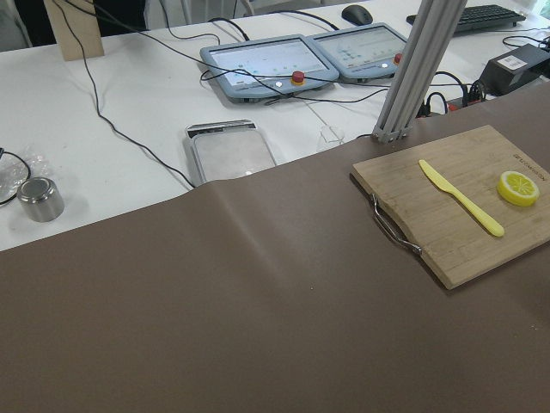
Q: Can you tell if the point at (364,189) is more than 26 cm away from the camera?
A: yes
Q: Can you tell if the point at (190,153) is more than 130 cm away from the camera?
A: no
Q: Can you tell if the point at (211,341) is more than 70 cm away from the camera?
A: no
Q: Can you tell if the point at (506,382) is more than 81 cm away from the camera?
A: no
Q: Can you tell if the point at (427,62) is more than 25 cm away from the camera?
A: yes
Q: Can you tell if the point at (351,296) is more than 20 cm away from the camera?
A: yes
